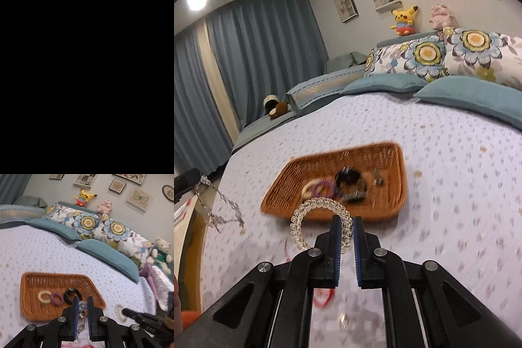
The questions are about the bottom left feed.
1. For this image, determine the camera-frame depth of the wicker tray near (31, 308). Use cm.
26 centimetres
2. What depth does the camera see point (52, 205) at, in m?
1.20 metres
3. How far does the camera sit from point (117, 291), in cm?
60 centimetres
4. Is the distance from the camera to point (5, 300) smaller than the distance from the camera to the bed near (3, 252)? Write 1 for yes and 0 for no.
1
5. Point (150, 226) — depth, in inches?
43 inches
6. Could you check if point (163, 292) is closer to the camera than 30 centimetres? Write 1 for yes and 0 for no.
0
